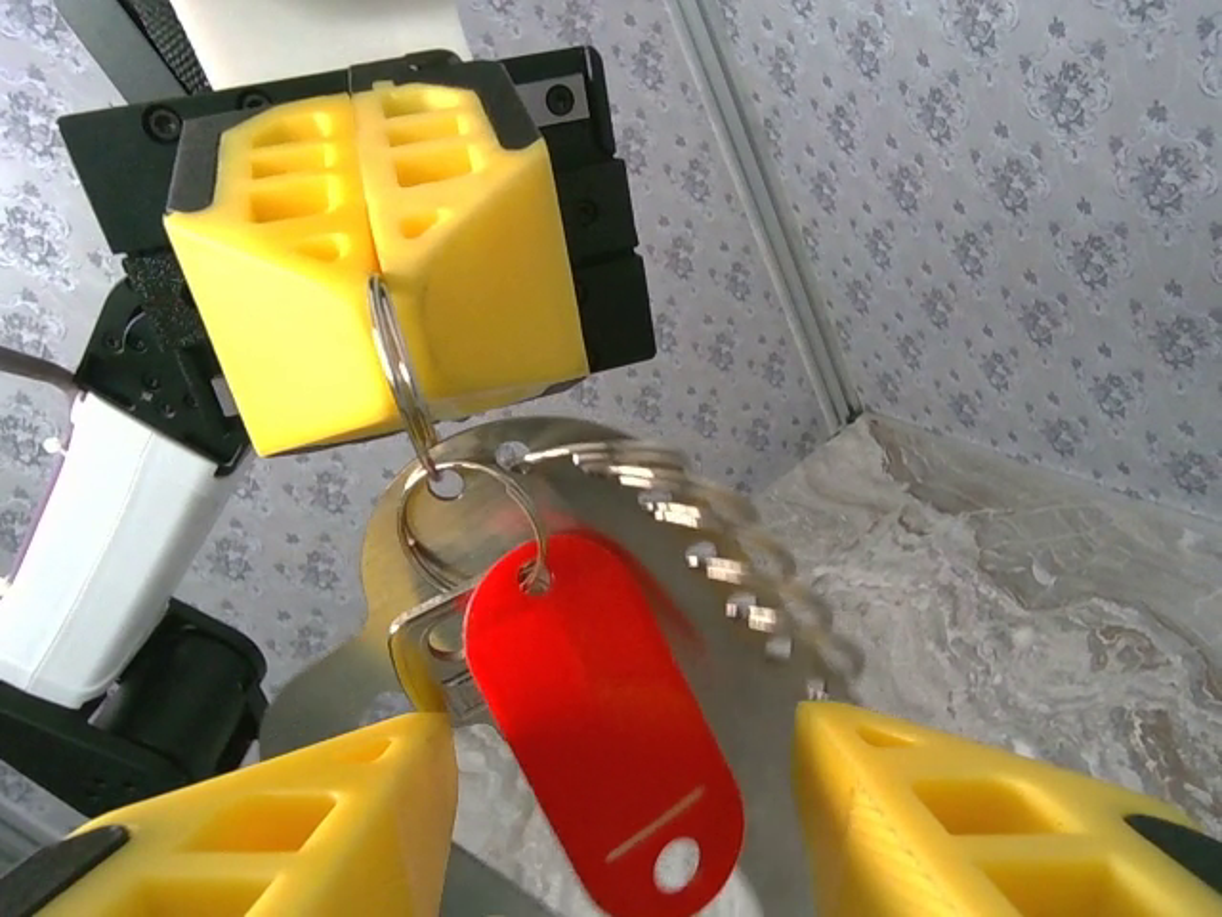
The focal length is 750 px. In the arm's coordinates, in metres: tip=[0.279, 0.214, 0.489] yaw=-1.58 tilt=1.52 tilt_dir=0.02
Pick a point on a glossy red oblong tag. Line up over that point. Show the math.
Glossy red oblong tag: at (596, 711)
Going straight down, the gripper lands at: (621, 741)
Gap right in the image ≈ 0.000 m
Gap up in the image ≈ 0.000 m
Image right, in the arm's axes = (cos(yaw), sin(yaw)) = (cos(-1.58), sin(-1.58)) = (-0.009, -1.000)
Image up, in the arm's axes = (-sin(yaw), cos(yaw)) = (1.000, -0.009)
Move = gap right * image right + gap up * image up = 0.000 * (-0.009, -1.000) + 0.000 * (1.000, -0.009) = (0.000, 0.000) m
Target = tip + move = (0.279, 0.214) + (0.000, 0.000) = (0.279, 0.214) m
Distance to move = sqrt(0.000^2 + 0.000^2) = 0.000 m
Lined up before moving (within 0.02 m)? 0.000 < 0.02, so yes
